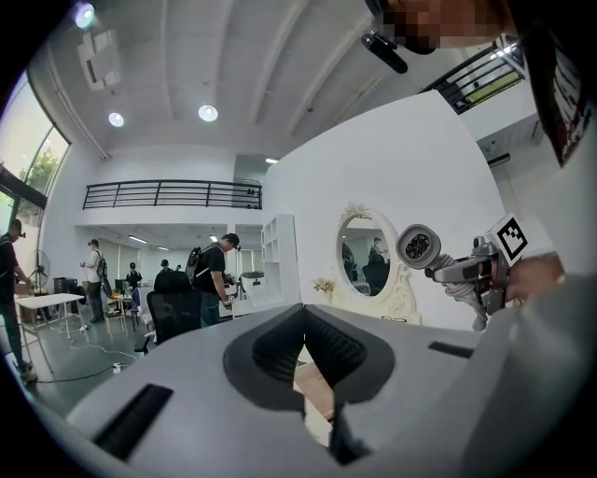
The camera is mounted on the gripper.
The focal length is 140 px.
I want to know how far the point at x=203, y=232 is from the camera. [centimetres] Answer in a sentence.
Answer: The depth of the point at x=203, y=232 is 392.4 cm.
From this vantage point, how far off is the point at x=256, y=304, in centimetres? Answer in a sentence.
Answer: In this image, the depth of the point at x=256, y=304 is roughly 151.5 cm.
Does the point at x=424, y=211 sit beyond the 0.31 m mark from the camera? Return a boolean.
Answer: true
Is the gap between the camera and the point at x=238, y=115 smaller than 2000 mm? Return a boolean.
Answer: false
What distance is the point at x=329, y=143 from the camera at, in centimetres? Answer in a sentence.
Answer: The camera sees the point at x=329, y=143 at a depth of 122.4 cm.
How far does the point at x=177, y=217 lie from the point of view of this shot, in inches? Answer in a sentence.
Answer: From where the picture was taken, the point at x=177, y=217 is about 110.7 in away.
